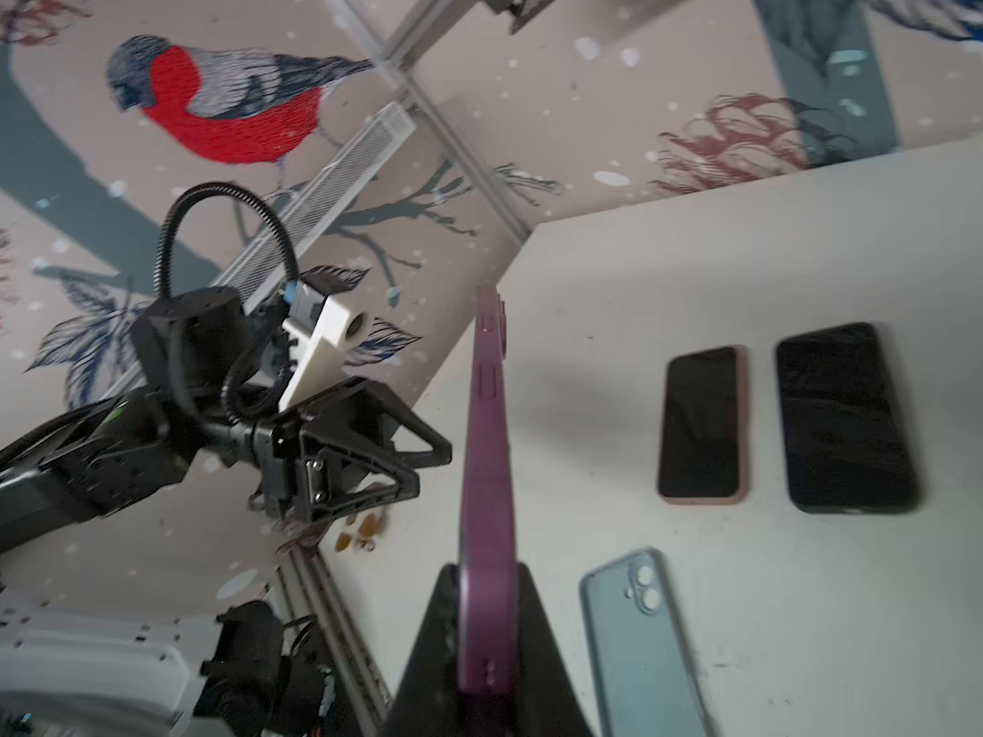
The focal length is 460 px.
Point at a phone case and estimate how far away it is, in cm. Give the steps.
Position in the image: (645, 688)
Endpoints: (590, 655), (681, 640)
Apparent size = √((681 - 590)² + (655 - 640)²) = 92 px
Actual size ≈ 7.2 cm
Depth = focal length × actual size / apparent size = 460 × 7.2 / 92 = 36.0 cm
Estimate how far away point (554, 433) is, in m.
0.547
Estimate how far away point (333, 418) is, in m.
0.297
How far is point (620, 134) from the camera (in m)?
0.687
